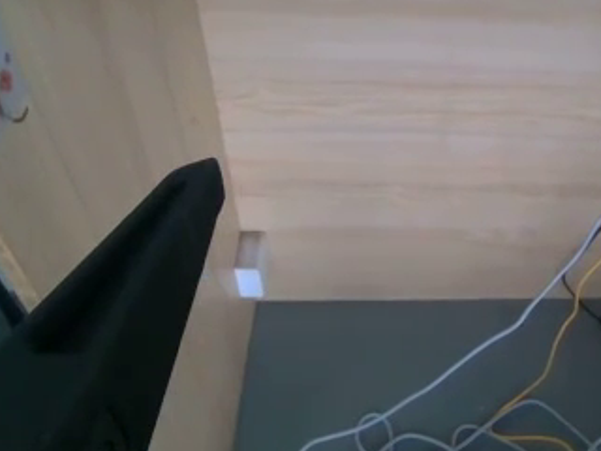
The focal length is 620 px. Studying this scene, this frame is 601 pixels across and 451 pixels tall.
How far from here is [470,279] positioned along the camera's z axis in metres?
1.158

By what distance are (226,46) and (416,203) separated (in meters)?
0.392

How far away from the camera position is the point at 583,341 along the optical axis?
3.669ft

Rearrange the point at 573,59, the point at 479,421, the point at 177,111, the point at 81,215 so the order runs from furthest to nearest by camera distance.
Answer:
the point at 479,421, the point at 573,59, the point at 177,111, the point at 81,215

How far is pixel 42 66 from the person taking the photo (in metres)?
0.410

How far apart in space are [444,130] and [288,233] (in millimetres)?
329

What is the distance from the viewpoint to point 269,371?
3.774 feet

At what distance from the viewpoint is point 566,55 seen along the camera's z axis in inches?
31.42

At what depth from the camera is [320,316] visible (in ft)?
3.960

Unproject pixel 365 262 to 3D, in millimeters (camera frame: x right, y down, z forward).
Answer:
(120, 67, 1137)

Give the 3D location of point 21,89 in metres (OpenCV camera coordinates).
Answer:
(-0.152, -0.076, 0.386)

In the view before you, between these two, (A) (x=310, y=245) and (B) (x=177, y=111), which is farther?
(A) (x=310, y=245)

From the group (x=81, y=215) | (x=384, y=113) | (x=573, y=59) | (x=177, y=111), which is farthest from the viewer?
(x=384, y=113)

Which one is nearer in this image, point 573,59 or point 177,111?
point 177,111

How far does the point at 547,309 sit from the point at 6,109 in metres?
1.037

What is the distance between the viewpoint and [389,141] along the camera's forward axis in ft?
3.050

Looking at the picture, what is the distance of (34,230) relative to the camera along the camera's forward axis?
0.405m

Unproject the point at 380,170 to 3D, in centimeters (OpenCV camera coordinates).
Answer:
(12.6, -8.4, 97.3)

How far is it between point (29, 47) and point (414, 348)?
2.954ft

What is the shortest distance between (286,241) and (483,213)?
33.9 cm

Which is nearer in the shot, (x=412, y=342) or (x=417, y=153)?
(x=417, y=153)

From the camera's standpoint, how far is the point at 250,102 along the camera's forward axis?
35.18 inches

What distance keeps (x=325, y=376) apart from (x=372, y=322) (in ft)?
0.442
